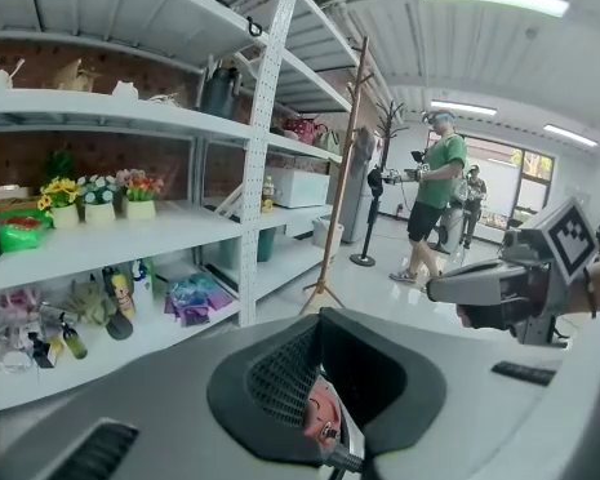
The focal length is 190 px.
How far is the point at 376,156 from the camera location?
2.299m

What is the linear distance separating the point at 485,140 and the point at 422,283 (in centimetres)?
466.8

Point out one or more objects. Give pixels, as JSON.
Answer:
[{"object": "red vacuum", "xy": [321, 414]}]

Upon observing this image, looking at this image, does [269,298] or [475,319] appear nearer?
[475,319]

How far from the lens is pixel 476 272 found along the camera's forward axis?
6.23 inches

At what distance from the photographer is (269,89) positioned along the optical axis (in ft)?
2.306

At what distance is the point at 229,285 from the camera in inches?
48.25

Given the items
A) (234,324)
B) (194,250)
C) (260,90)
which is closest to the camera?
(260,90)

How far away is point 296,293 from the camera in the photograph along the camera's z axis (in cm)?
146.5

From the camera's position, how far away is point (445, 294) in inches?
6.86

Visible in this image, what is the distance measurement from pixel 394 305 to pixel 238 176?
1613 mm

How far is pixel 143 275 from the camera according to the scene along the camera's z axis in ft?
2.581

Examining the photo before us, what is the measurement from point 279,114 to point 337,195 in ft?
3.604

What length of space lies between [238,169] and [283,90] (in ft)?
2.287

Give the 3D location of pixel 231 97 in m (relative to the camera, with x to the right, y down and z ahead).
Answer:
(-0.279, -0.546, 0.627)

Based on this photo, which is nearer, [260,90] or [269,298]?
[260,90]

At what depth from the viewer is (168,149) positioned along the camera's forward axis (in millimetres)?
1002

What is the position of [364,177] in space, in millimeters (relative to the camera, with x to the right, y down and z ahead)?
(801, -777, 2254)
